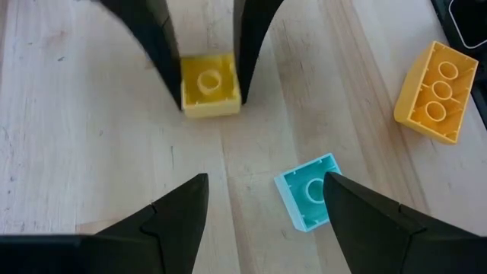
- The yellow block at (437, 87) relative to the end effector axis, up/down, as seen from the wrist camera?
a: down: 3.4 cm
b: up: 3.4 cm
- b
- hand lined up w/ the small turquoise plastic block at (300, 182) to within 5 cm?
a: No
b: Yes
- b
- Forward distance along the gripper's pointing direction, fingertips to the small turquoise plastic block at (300, 182)?
- 2.0 cm
- what's the side-to-side gap from the fingers to the yellow block at (437, 87)
a: left: 11.3 cm
b: right: 11.3 cm
- b
- What distance along the pointing axis separates the jaws from the yellow block at (437, 87)?
a: 3.0 cm
b: 4.3 cm
c: 6.3 cm
- c
